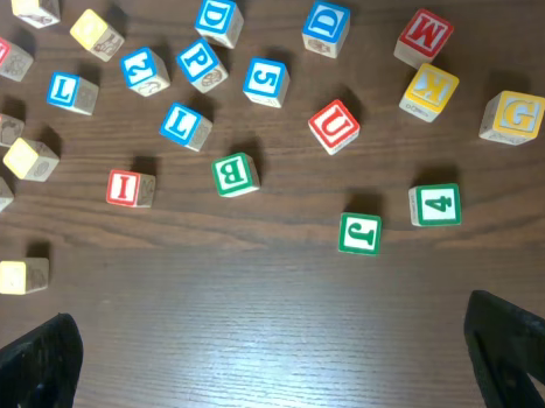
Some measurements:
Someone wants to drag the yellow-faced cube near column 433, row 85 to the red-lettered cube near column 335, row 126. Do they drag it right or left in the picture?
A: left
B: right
A

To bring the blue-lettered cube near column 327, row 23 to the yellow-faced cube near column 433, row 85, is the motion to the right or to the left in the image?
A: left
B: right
B

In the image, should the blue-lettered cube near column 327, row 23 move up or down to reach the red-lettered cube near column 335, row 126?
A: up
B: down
B

